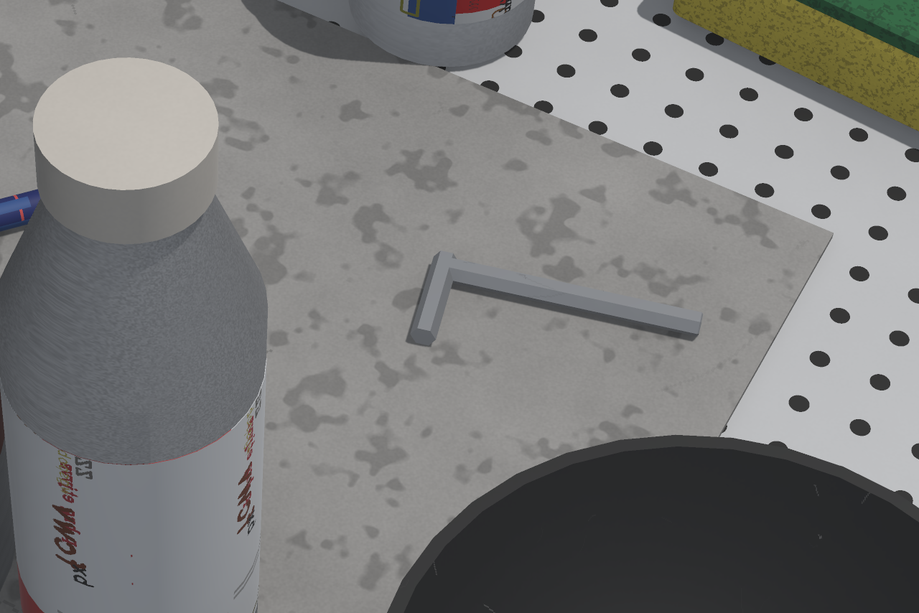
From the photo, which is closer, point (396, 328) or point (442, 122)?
point (396, 328)

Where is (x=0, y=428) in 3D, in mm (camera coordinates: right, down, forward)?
(-91, 24, 495)

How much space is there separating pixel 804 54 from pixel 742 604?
17.5 cm

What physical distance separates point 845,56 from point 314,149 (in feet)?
0.449

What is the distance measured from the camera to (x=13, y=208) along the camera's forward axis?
585 mm

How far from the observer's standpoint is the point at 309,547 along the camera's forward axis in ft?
1.766

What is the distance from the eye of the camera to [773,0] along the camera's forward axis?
2.079ft

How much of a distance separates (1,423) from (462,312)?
13.0 centimetres

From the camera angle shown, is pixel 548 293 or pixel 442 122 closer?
pixel 548 293

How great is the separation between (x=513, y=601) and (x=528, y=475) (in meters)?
0.026

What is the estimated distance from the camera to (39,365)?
0.426m

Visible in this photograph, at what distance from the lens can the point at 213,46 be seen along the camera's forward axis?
2.082 ft

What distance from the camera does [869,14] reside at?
621 millimetres

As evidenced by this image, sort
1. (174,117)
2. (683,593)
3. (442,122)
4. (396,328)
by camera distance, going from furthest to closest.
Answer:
(442,122) > (396,328) > (683,593) > (174,117)

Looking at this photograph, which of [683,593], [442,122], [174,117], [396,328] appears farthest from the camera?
[442,122]

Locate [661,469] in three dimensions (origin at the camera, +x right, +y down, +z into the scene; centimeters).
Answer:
(4.2, 3.4, 51.6)

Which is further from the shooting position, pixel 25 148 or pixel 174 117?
pixel 25 148

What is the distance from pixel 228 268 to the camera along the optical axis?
42.7 centimetres

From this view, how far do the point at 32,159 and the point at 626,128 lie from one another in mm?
148

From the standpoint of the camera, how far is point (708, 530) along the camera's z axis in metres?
0.522

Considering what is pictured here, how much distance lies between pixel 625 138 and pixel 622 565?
0.474ft

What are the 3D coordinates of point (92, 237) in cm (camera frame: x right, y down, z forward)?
(-6.0, -1.1, 40.6)

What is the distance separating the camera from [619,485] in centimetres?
51.6
